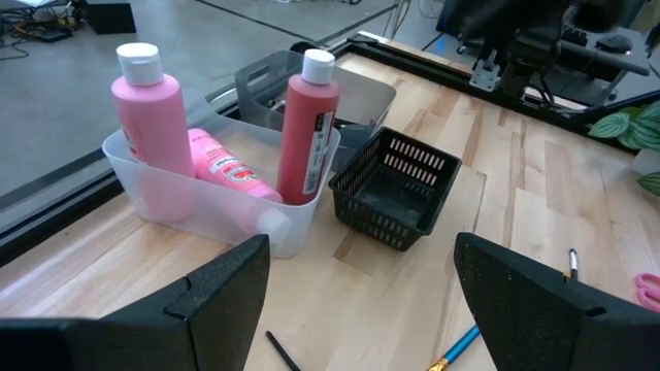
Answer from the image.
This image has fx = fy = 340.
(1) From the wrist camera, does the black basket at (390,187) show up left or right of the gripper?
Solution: Hmm, right.
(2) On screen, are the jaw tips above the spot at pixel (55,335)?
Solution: Yes.
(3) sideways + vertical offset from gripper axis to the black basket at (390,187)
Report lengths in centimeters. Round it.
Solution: Shift 6 centimeters to the right and 9 centimeters down.
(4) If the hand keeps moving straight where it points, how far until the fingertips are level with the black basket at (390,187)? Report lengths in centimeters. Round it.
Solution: Still 31 centimeters.
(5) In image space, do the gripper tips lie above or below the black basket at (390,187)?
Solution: In the camera image, the gripper tips are below the black basket at (390,187).
